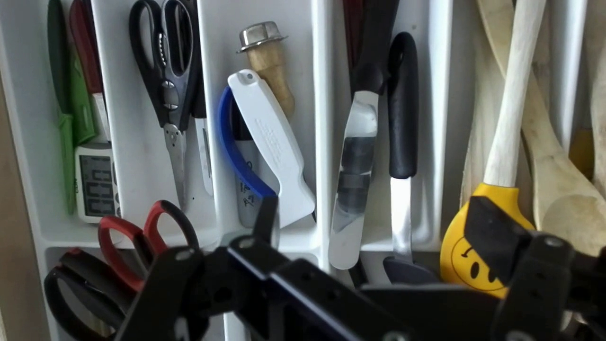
If the camera pans steadily, which direction, right or left, makes the scissors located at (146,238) drop out of view soonest? Return JSON.
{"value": "right"}
To bring the black handle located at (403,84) to the middle of the view, should the viewport pan right or left? Return JSON.
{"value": "right"}
To move the scissors onto the spot of the black handle by the shortest path, which way does it go in the image, left or right? Return JSON.
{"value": "right"}
If pixels are streamed from the bottom row upward, does the black handle arrive after the scissors? Return JSON.
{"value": "yes"}
If the photo were rotated 90 degrees clockwise, which would be further right: the scissors or the black handle? Return JSON.
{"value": "the black handle"}
